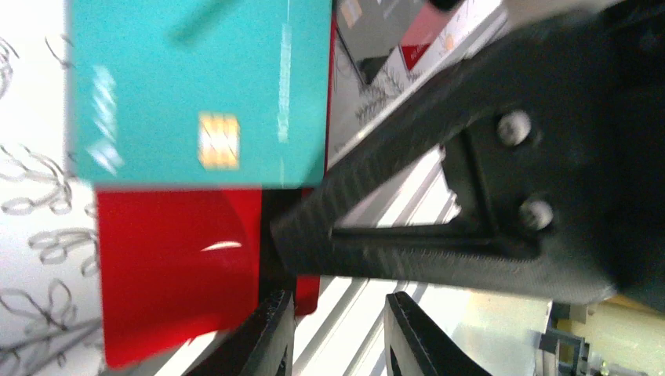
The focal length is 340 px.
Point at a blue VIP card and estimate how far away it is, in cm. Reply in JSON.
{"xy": [201, 70], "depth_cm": 7.6}
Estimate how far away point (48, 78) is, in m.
0.061
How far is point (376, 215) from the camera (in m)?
0.147
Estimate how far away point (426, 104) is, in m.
0.078
